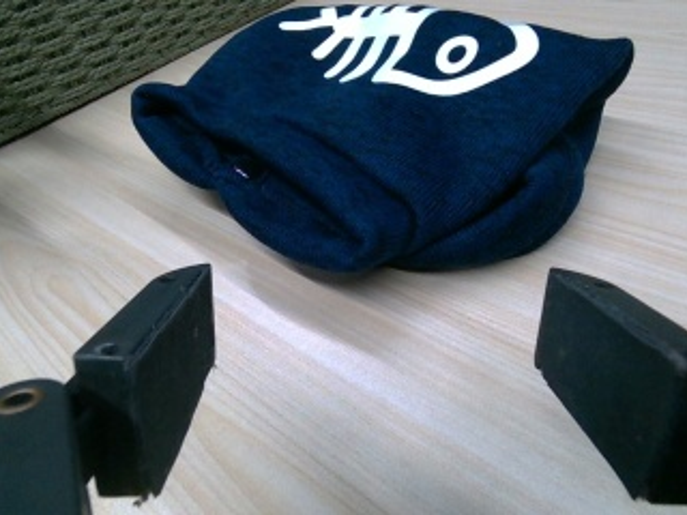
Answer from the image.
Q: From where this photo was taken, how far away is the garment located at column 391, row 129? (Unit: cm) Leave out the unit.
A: 19.0
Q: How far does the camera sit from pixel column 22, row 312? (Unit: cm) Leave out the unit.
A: 20.2
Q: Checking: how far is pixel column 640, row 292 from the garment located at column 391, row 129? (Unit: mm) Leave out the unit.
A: 110
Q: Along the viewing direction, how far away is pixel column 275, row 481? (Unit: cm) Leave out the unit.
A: 13.8
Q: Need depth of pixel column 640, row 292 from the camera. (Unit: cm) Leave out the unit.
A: 17.0
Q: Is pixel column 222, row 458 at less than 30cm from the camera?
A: Yes.
